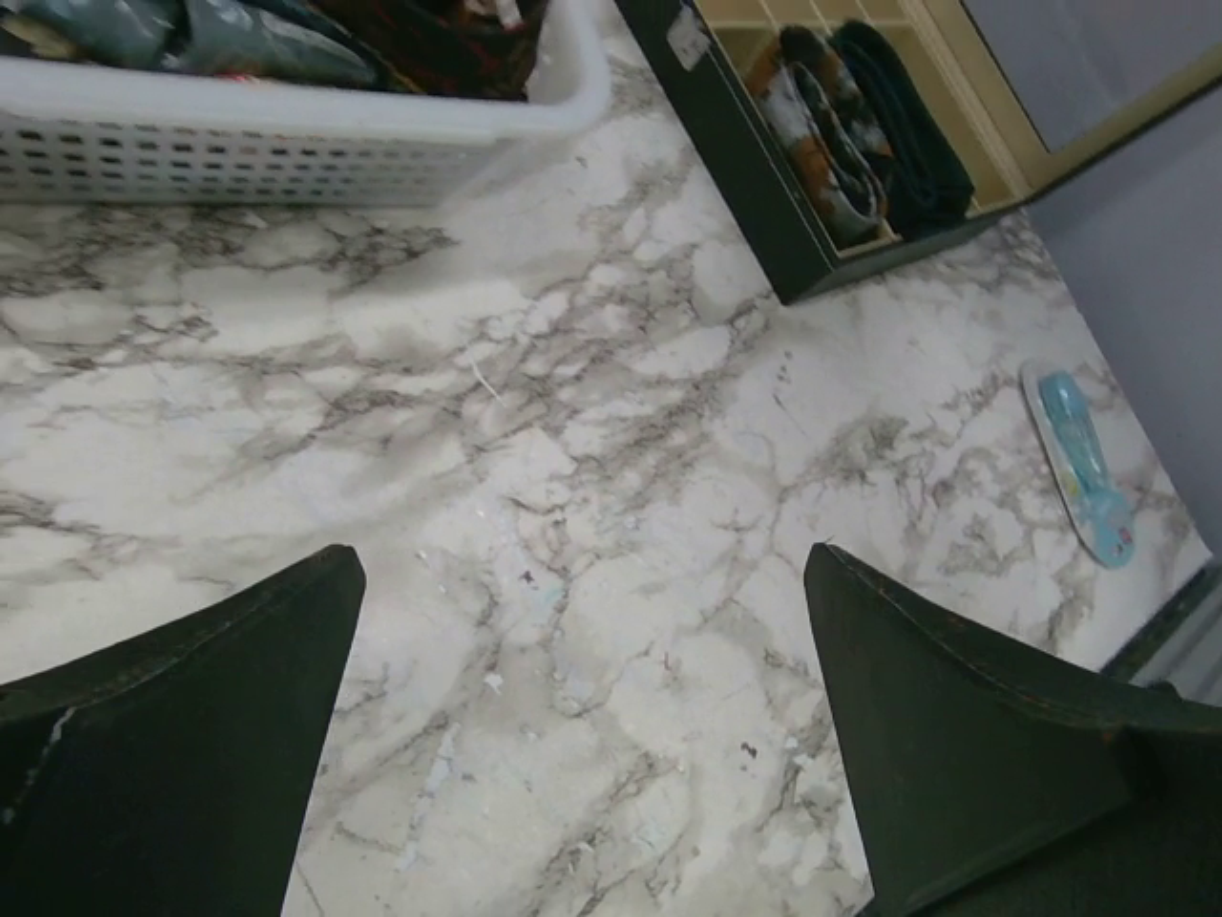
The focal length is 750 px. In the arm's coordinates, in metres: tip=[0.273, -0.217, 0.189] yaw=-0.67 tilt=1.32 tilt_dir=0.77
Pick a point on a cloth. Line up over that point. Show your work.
Cloth: pixel (812, 104)
Spot straight below the gripper: (390, 677)
Gap right in the picture ≈ 0.190 m
Gap up in the picture ≈ 0.337 m
Picture right, in the arm's axes = (cos(yaw), sin(yaw)) = (cos(-0.67), sin(-0.67)) = (0.784, -0.621)
Picture up, in the arm's axes = (-sin(yaw), cos(yaw)) = (0.621, 0.784)
Move = gap right × picture right + gap up × picture up = 0.190 × (0.784, -0.621) + 0.337 × (0.621, 0.784) = (0.358, 0.146) m
Goal = tip + move = (0.273, -0.217) + (0.358, 0.146) = (0.631, -0.071) m
Distance to move = √(0.358² + 0.146²) = 0.387 m
Already lined up (within 0.02 m)? 0.387 ≥ 0.02, so no
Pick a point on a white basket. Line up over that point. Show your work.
White basket: pixel (104, 153)
Spot straight below the gripper: (390, 677)
Gap right in the picture ≈ -0.128 m
Gap up in the picture ≈ 0.154 m
Picture right, in the arm's axes = (cos(yaw), sin(yaw)) = (cos(-0.67), sin(-0.67)) = (0.784, -0.621)
Picture up, in the arm's axes = (-sin(yaw), cos(yaw)) = (0.621, 0.784)
Move = gap right × picture right + gap up × picture up = -0.128 × (0.784, -0.621) + 0.154 × (0.621, 0.784) = (-0.005, 0.200) m
Goal = tip + move = (0.273, -0.217) + (-0.005, 0.200) = (0.268, -0.017) m
Distance to move = √((-0.005)² + 0.200²) = 0.200 m
Already lined up (within 0.02 m)? 0.200 ≥ 0.02, so no
